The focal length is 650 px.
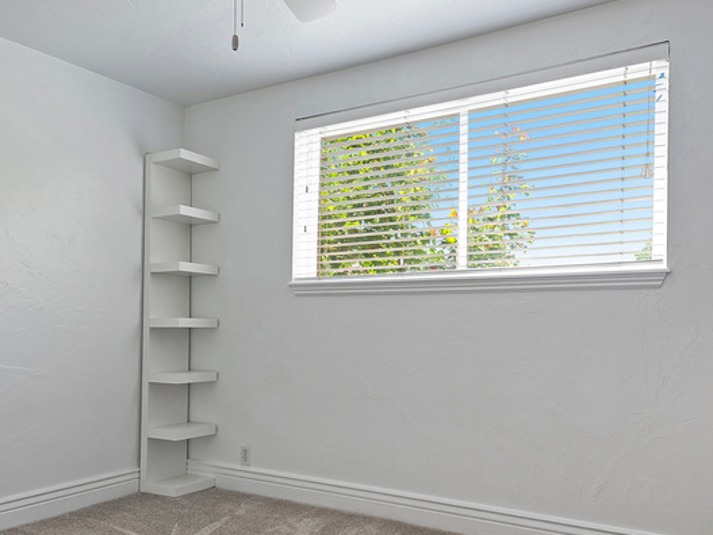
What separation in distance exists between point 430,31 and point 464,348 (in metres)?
1.53

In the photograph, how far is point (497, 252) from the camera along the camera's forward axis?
10.4ft

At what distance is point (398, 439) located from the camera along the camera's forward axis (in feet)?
10.9

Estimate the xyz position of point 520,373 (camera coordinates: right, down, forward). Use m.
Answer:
(0.77, 0.50, 2.99)

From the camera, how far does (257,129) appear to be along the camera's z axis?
13.3 ft

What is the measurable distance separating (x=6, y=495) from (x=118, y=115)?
7.17 ft

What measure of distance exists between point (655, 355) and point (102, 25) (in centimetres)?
291

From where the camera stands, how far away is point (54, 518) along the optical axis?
131 inches

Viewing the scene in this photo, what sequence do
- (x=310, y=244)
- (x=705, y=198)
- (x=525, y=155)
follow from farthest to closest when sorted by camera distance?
(x=310, y=244), (x=525, y=155), (x=705, y=198)

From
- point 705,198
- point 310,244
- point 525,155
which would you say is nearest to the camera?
point 705,198

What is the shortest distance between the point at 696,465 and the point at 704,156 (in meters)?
1.26

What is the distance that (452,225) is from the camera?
10.9ft

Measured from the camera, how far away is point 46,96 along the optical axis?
3.59 meters

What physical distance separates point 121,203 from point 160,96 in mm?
759

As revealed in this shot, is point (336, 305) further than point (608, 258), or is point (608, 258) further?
point (336, 305)

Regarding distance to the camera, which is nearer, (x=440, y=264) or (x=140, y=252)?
(x=440, y=264)

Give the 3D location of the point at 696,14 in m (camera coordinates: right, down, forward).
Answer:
(1.40, -1.02, 2.76)

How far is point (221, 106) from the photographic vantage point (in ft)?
13.9

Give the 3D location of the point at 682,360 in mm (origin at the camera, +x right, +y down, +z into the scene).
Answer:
(1351, 392, 2620)

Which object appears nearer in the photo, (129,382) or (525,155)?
(525,155)

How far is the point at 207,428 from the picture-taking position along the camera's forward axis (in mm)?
3943

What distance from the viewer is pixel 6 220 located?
3.34 m

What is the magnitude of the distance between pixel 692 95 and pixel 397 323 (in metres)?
1.67
